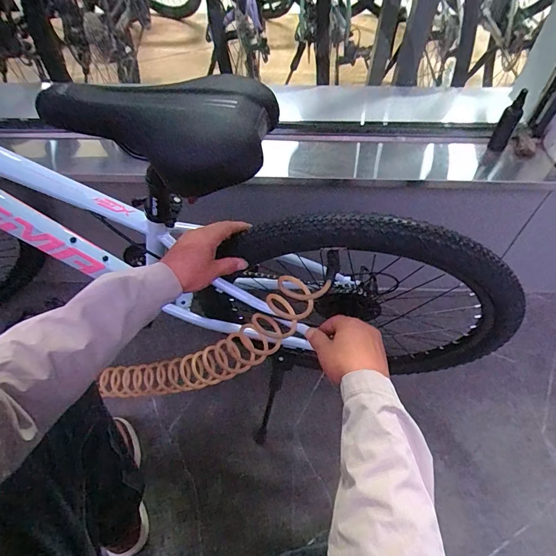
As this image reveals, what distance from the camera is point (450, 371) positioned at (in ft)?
3.24

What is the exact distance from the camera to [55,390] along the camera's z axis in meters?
0.42

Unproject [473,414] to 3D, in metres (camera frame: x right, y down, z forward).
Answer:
(0.481, 0.335, 0.939)

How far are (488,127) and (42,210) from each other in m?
0.96

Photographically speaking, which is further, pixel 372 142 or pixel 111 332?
pixel 372 142

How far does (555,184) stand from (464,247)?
0.50 metres

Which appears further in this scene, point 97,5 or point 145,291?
point 97,5

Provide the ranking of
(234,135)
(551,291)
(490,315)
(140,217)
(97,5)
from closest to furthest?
1. (234,135)
2. (140,217)
3. (490,315)
4. (551,291)
5. (97,5)

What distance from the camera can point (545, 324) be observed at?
3.529 feet

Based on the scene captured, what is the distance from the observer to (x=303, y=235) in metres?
0.53

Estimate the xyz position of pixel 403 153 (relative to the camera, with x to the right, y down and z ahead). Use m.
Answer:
(0.309, -0.308, 0.942)

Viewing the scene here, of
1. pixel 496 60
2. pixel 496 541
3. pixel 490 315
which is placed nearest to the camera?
pixel 490 315

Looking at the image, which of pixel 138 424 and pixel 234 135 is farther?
pixel 138 424

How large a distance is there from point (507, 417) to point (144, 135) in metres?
1.01

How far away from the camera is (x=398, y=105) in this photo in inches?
41.30

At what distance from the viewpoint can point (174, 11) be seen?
6.778 ft

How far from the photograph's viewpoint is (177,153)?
1.463 feet

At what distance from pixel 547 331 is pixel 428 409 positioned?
0.43 meters

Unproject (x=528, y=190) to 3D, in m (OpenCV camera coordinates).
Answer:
(0.559, -0.195, 0.853)

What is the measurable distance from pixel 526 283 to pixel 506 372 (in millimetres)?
312

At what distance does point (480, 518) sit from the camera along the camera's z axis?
2.670 feet

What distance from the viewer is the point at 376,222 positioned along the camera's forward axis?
50.6 centimetres

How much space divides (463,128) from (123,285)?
33.11 inches
